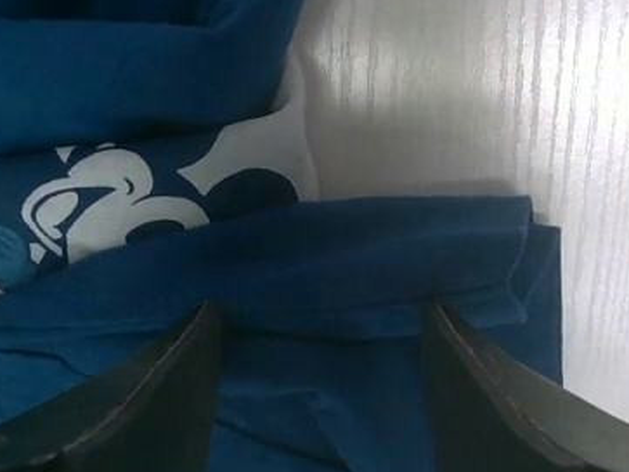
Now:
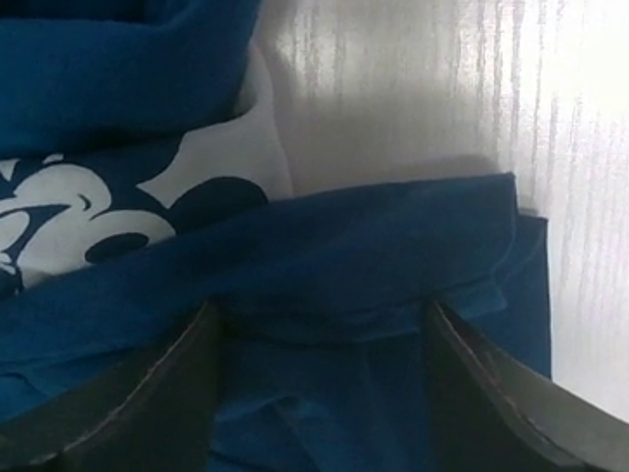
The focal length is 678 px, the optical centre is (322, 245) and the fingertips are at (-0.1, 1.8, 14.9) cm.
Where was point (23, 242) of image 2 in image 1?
[71, 220]
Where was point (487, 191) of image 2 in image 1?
[501, 203]
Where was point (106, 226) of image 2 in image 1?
[146, 211]
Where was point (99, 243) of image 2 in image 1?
[139, 227]
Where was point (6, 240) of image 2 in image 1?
[56, 217]
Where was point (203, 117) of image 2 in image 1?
[241, 113]
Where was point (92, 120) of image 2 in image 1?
[141, 112]
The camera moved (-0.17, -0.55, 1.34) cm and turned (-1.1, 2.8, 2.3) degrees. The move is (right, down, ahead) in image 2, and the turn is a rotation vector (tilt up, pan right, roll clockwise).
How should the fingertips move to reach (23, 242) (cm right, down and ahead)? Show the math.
In image 1: (71, 220)
Lens distortion: small
Without the rotation = (71, 220) rotated by (1.1, -2.8, -2.3) degrees = (31, 217)
Parallax in y = 217 − 242 = -25 px
Pixels from centre = 217 − 245 = -28 px
Depth = (focal length × move down − pixels from centre × move ahead) ÷ parallax = (678 × (-0.55) − (-28) × 1.34) ÷ (-25) = (-372.9 − (-37.52)) ÷ (-25) = -335.38 ÷ (-25) = 13.4 cm
Right of the camera = (x − centre x) × depth ÷ focal length = (23 − 322) × 13.4 ÷ 678 = -5.9 cm
Down from the camera = (y − centre y) × depth ÷ focal length = (242 − 245) × 13.4 ÷ 678 = -0.1 cm
Offset = (right, down, depth) − fingertips = (-5.9, -0.1, 13.4) − (-0.1, 1.8, 14.9) = (-5.8, -1.9, -1.5) cm
Between the fingers? no
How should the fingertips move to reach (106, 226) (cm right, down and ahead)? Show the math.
In image 1: (146, 211)
Lens distortion: small
Without the rotation = (146, 211) rotated by (1.1, -2.8, -2.3) degrees = (108, 205)
Parallax in y = 205 − 226 = -21 px
Pixels from centre = 205 − 245 = -40 px
Depth = (focal length × move down − pixels from centre × move ahead) ÷ parallax = (678 × (-0.55) − (-40) × 1.34) ÷ (-21) = (-372.9 − (-53.6)) ÷ (-21) = -319.3 ÷ (-21) = 15.2 cm
Right of the camera = (x − centre x) × depth ÷ focal length = (106 − 322) × 15.2 ÷ 678 = -4.8 cm
Down from the camera = (y − centre y) × depth ÷ focal length = (226 − 245) × 15.2 ÷ 678 = -0.4 cm
Offset = (right, down, depth) − fingertips = (-4.8, -0.4, 15.2) − (-0.1, 1.8, 14.9) = (-4.7, -2.2, 0.3) cm
Between the fingers? no
